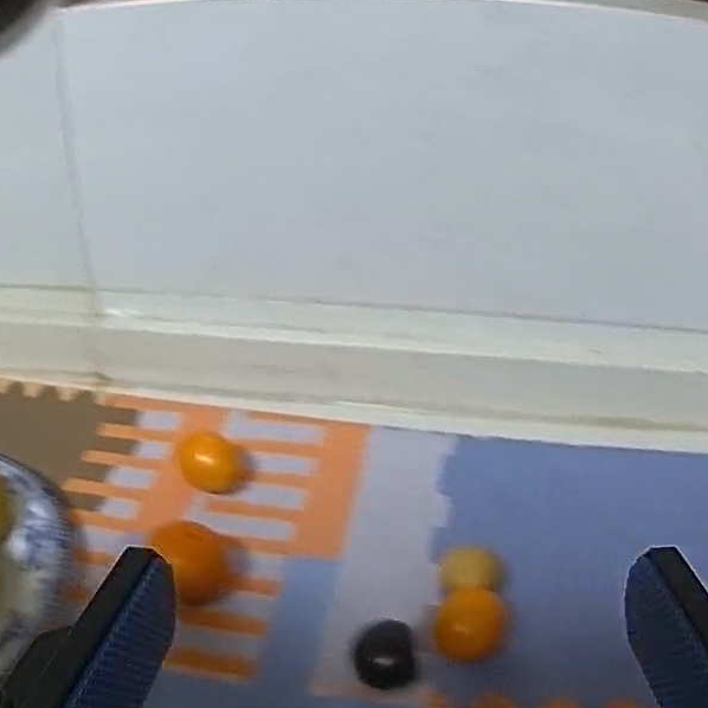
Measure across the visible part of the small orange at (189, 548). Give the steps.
Physical size ≈ 4.0 cm
Opposite edges: (174, 520), (217, 597)
Size in pixels = √((217 − 174)² + (597 − 520)²) = 88 px
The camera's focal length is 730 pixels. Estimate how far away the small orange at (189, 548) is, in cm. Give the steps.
Depth = focal length × physical size / size in pixels = 730 × 4.0 / 88 = 33.2 cm
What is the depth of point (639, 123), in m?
0.360
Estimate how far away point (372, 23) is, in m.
0.348
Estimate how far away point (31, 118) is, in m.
0.392
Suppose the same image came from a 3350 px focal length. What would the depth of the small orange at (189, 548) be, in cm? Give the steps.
Depth = focal length × physical size / size in pixels = 3350 × 4.0 / 88 = 152.3 cm
